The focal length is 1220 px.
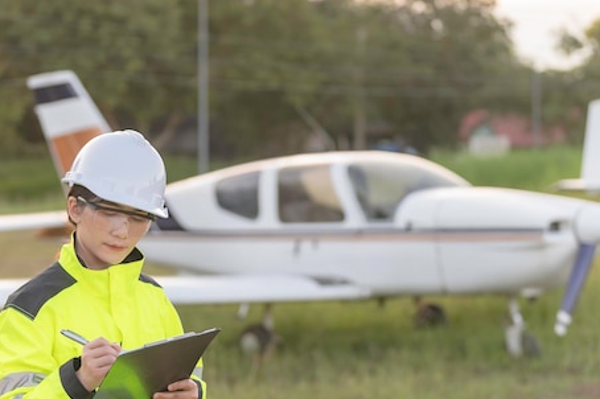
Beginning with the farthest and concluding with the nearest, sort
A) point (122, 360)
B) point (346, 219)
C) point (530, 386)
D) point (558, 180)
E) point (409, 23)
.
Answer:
point (409, 23) > point (558, 180) > point (346, 219) > point (530, 386) > point (122, 360)

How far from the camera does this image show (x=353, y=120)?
53152 mm

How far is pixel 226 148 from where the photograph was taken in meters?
59.3

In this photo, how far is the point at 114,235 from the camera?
275 centimetres

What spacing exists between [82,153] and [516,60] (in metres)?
54.6

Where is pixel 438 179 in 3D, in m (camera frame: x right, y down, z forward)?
(1.20, -0.18, 10.64)

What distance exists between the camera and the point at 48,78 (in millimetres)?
11697

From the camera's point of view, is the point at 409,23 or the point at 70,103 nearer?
the point at 70,103

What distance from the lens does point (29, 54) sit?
1731 inches

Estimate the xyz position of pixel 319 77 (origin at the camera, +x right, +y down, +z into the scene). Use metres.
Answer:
(0.78, -5.00, 50.01)

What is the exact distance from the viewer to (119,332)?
9.07 feet

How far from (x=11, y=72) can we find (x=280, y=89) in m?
10.9

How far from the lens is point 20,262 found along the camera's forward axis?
17.4 metres

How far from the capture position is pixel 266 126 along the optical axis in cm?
5224

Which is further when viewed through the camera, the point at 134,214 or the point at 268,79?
the point at 268,79

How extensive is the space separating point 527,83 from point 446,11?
4702mm

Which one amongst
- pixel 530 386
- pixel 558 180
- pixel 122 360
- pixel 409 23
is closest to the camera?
pixel 122 360

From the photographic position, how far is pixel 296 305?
12694 mm

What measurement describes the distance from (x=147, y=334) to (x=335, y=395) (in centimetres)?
593

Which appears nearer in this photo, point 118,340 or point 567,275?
point 118,340

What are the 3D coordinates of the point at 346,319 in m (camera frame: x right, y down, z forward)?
(0.46, 1.18, 12.10)

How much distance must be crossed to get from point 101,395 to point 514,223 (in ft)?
25.3

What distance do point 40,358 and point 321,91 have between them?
4788 centimetres
